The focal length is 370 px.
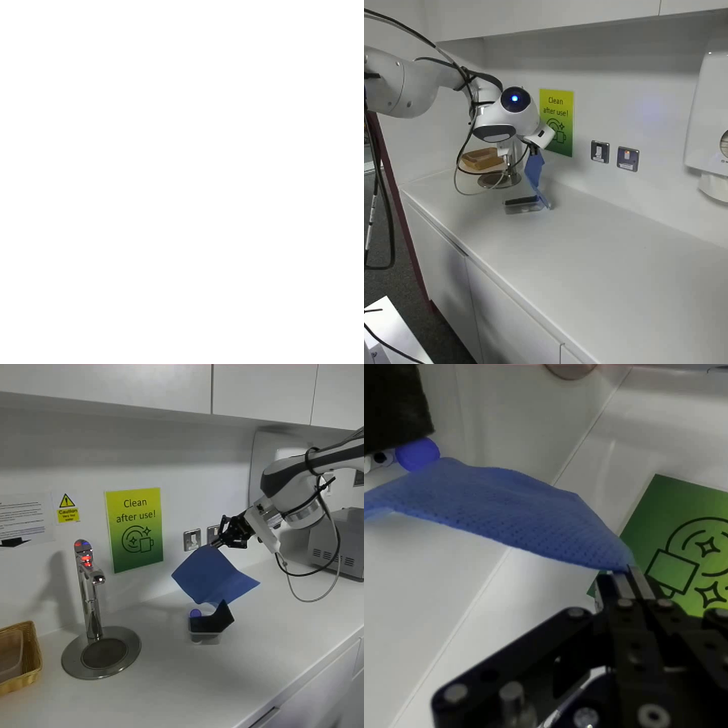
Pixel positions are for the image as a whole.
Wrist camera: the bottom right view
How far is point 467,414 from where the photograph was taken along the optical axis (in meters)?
0.418

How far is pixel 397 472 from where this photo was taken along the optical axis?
37.0cm

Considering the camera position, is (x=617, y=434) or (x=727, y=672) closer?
(x=727, y=672)

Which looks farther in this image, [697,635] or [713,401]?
[713,401]

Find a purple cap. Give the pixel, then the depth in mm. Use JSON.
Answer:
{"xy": [416, 454], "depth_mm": 354}

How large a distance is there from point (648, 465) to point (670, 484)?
5.0 cm

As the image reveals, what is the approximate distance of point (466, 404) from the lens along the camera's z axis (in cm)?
41.3

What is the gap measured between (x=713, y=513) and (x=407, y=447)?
14.20 inches

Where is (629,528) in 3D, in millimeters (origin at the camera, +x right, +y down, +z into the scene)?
(113, -24, 500)

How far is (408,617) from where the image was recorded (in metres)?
0.453

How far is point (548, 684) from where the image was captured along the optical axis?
10.8 cm

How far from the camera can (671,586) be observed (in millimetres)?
437

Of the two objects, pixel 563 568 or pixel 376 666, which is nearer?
pixel 376 666

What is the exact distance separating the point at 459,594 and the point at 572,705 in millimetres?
439

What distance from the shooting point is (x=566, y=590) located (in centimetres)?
49.4

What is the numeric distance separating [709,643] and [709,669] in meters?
0.011

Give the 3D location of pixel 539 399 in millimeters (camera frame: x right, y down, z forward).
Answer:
(-9, -197, 501)

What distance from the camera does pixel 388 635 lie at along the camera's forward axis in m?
0.439
